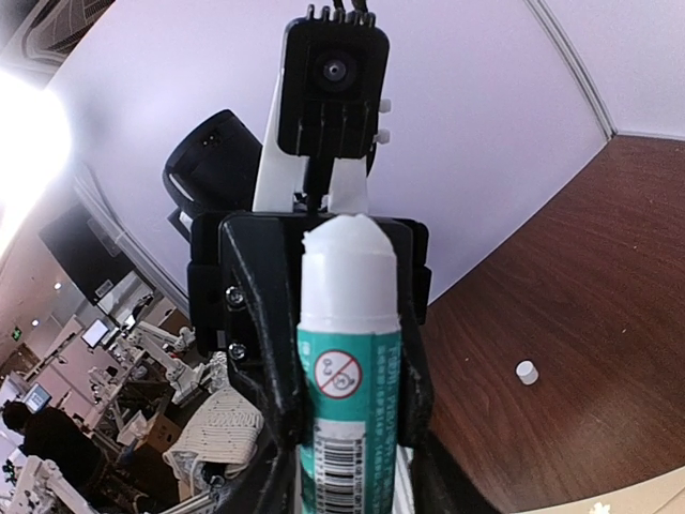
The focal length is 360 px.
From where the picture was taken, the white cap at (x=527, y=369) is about 40.6cm away.
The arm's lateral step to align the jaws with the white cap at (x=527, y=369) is 22.5cm to the right.
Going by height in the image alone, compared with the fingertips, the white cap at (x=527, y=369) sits higher.
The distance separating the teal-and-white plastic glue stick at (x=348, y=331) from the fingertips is 4.7cm.
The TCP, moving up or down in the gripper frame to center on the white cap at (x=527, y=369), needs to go 20.9cm down.
